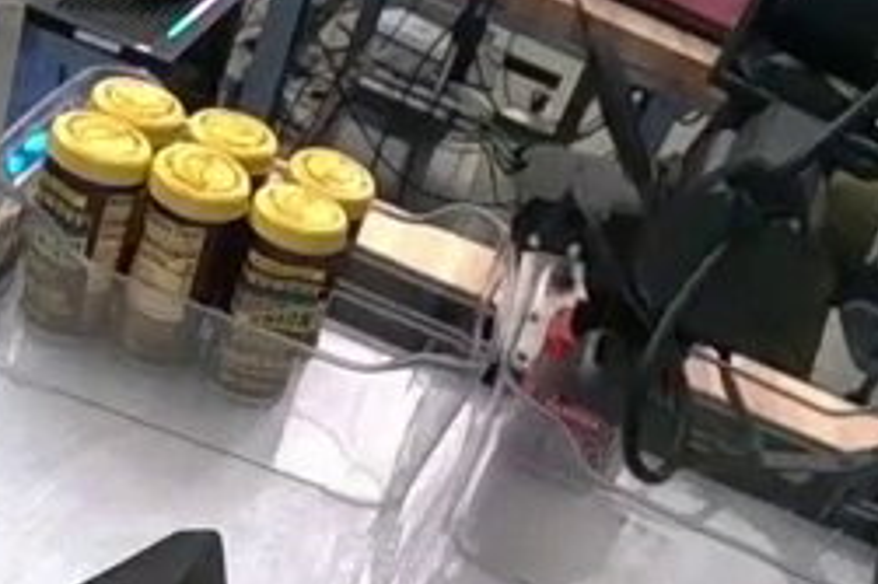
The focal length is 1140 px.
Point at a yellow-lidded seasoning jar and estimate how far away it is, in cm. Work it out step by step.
Position in the image: (197, 183)
Edge pixels: (159, 362), (208, 148)
Size in pixels = sqrt((208 - 159)^2 + (362 - 148)^2) = 220 px
Actual size: about 11.3 cm
Depth = focal length * actual size / size in pixels = 1140 * 11.3 / 220 = 58.6 cm
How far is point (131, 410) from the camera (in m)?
0.570
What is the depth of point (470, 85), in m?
2.933
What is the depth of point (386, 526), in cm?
57.3
